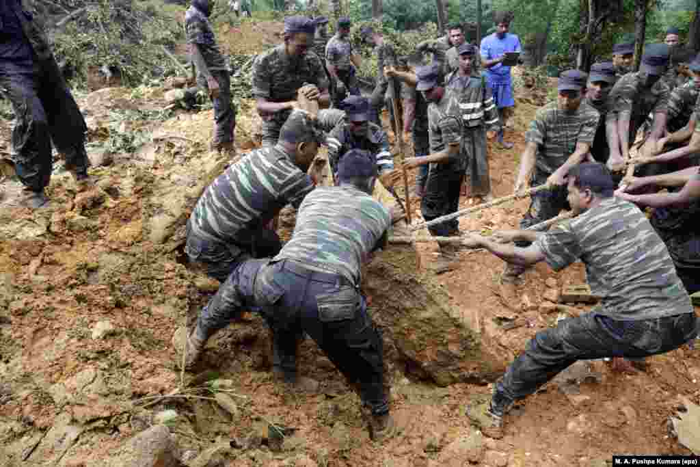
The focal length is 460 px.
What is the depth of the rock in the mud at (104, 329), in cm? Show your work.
Edge pixels: (91, 336), (113, 324)
Actual size ~ 15.9 cm
Size in pixels = sqrt((113 - 91)**2 + (336 - 324)**2) = 25 px
Distance from the camera = focal length * actual size / size in pixels = 460 * 15.9 / 25 = 292.6 cm
